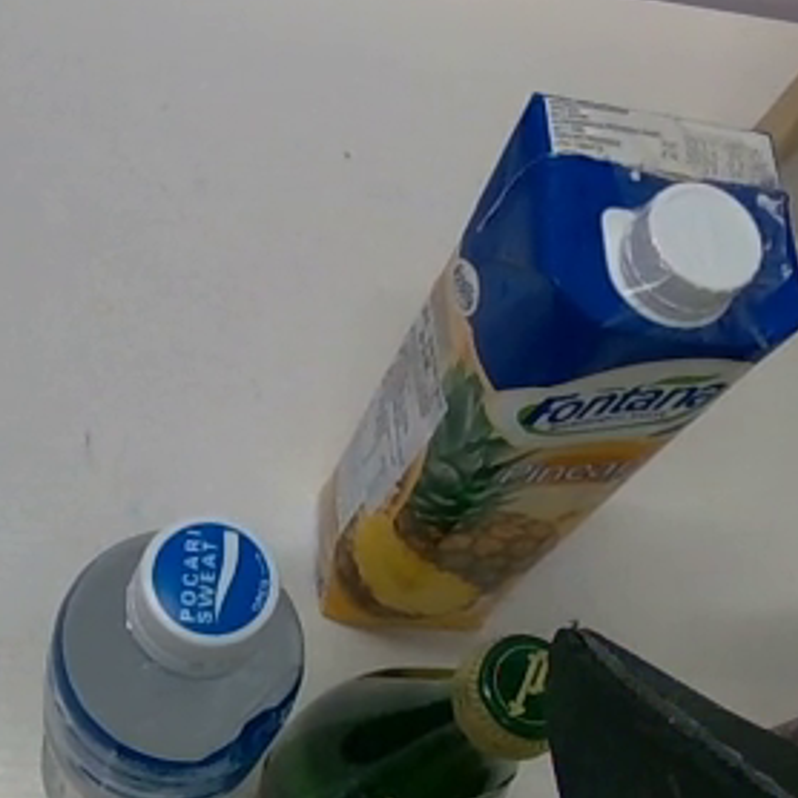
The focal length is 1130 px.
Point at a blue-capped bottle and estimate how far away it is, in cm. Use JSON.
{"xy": [179, 641], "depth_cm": 22.6}
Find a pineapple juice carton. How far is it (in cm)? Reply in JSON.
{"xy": [621, 277], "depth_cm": 26.1}
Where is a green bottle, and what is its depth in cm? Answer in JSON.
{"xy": [391, 770], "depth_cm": 30.7}
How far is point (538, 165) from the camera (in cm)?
27.2
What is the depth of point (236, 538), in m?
0.234
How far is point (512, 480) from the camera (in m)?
0.328
